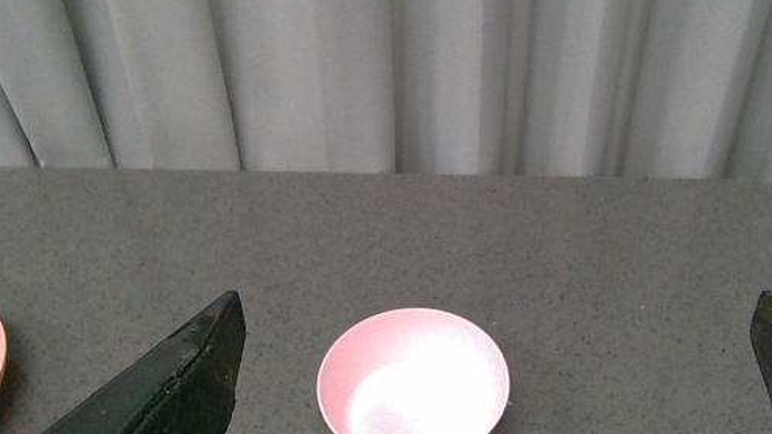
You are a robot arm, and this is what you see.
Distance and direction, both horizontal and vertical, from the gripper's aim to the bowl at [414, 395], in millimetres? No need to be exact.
left: 23 millimeters; down: 287 millimeters
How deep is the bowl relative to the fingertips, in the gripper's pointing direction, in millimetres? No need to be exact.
roughly 220 millimeters
